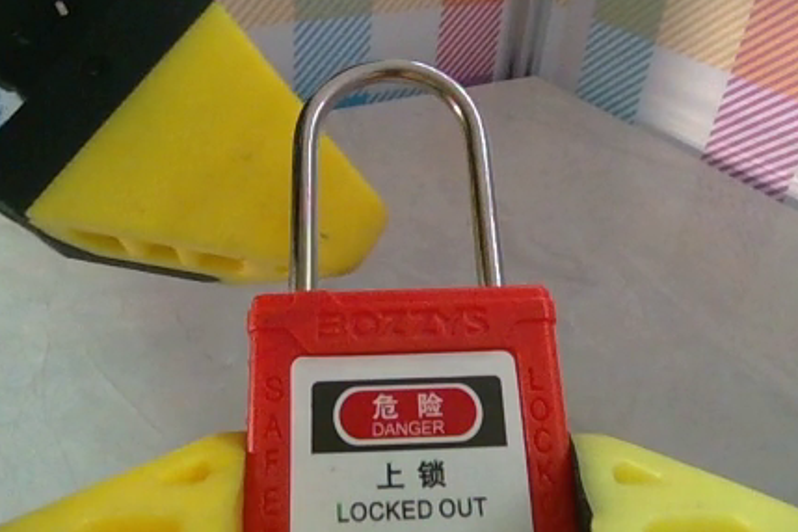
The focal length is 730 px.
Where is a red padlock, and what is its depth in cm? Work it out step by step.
Position in the image: (410, 516)
Edges: (252, 353), (557, 353)
Size in the image = 557 − 252 = 305 px
Real size ≈ 3.6 cm
Depth = focal length × real size / size in the image = 730 × 3.6 / 305 = 8.6 cm
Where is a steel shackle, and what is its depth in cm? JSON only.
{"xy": [488, 244], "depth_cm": 11.0}
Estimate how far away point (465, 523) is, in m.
0.079
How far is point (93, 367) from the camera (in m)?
0.392
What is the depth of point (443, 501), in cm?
8.0
